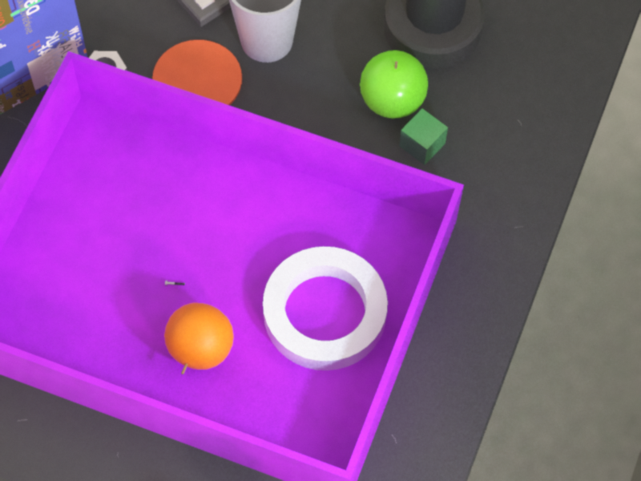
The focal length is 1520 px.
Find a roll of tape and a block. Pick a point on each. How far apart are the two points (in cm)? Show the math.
Roll of tape: pixel (328, 267), depth ≈ 142.3 cm
Block: pixel (423, 136), depth ≈ 147.4 cm
Difference in the image plane ≈ 15.5 cm
Depth difference = 147.4 - 142.3 = 5.1 cm
Total distance = sqrt(difference in the image plane^2 + depth difference^2) = sqrt(15.5^2 + 5.1^2) = 16.3 cm
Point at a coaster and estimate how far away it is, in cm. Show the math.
Location: (201, 70)
Edge pixels: (163, 54), (241, 80)
Size in pixels = sqrt((241 - 163)^2 + (80 - 54)^2) = 82 px
True size ≈ 8.5 cm
Depth = focal length * true size / size in pixels = 1520 * 8.5 / 82 = 157.6 cm
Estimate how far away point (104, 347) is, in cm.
140.7
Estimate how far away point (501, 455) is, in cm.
212.5
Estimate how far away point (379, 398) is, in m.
1.313
